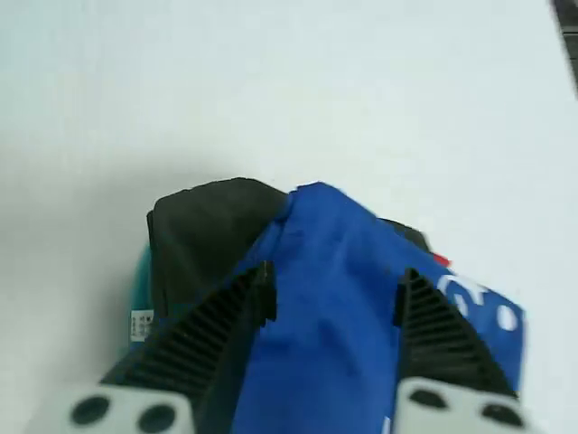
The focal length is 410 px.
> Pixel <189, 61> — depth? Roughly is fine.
Pixel <189, 61> appears at a camera distance of 27 centimeters.
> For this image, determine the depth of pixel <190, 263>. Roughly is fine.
From where the picture was taken, pixel <190, 263> is about 17 centimeters away.
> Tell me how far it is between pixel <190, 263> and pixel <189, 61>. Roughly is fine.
Going straight from pixel <190, 263> to pixel <189, 61> covers 16 centimeters.
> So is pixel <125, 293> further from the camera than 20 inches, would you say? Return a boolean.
false
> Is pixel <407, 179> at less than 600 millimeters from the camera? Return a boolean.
true
